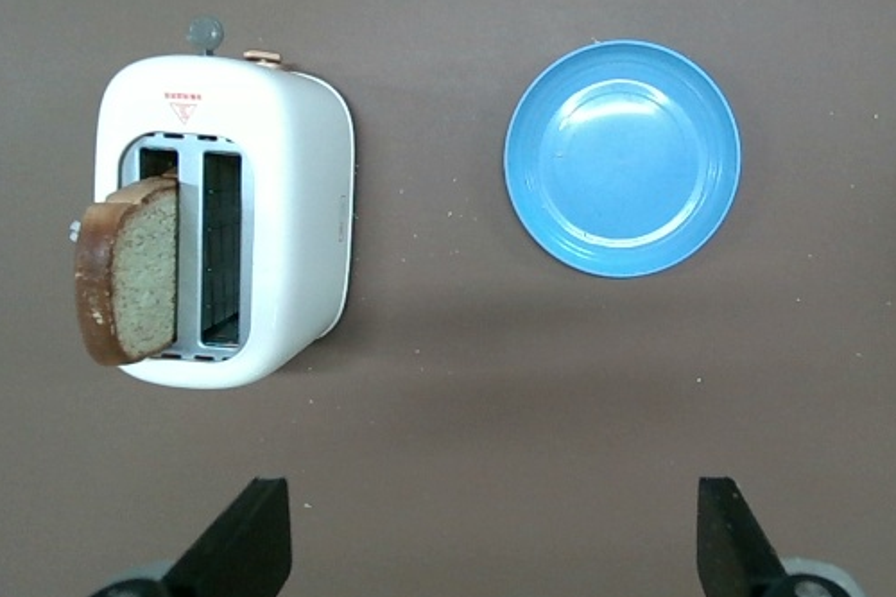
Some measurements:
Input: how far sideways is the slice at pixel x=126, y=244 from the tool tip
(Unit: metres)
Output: left: 0.227m
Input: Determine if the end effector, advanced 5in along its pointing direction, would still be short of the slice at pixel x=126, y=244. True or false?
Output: true
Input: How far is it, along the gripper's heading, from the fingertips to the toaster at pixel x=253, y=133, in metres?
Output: 0.289m
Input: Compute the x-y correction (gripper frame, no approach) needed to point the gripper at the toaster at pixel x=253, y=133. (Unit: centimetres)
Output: left: 17.4cm and up: 9.9cm
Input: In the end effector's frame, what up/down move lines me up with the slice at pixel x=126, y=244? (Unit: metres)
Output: up: 0.034m
